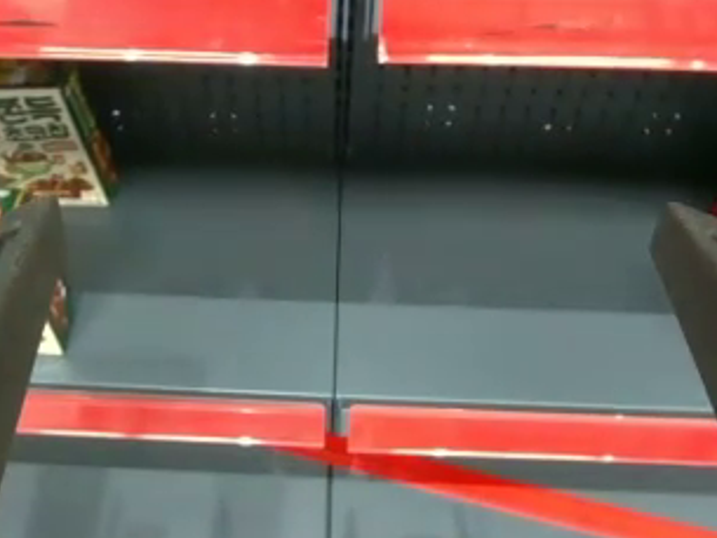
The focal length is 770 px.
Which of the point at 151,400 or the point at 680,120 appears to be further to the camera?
the point at 680,120

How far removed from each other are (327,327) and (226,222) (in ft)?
0.493

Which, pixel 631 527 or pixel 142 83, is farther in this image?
pixel 631 527

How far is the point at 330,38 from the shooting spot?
0.318 meters

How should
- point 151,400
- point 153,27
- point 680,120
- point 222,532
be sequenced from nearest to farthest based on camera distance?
1. point 153,27
2. point 151,400
3. point 680,120
4. point 222,532

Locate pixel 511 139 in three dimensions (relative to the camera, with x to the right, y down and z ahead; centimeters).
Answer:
(15.2, -13.2, 79.2)

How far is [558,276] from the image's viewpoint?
735 millimetres

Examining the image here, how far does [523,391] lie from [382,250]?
7.21 inches

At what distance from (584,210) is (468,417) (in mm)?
261

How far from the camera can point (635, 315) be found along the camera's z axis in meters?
0.715

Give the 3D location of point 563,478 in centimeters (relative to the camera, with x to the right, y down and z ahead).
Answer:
(25.7, 26.6, 100.8)

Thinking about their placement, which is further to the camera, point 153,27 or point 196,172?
point 196,172

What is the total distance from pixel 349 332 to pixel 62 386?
0.251 metres

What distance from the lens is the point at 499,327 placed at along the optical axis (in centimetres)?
70.2

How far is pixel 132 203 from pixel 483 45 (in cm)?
50.7

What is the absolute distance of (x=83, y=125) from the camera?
646mm

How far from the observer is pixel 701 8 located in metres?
0.319

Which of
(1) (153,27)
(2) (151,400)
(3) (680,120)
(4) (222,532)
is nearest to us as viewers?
(1) (153,27)

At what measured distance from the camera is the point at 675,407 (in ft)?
2.183

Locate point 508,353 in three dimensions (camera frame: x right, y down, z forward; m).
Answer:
(0.129, 0.074, 0.689)

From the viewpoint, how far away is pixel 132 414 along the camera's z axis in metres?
0.640

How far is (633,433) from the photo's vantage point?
665 millimetres

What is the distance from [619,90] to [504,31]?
0.462 m
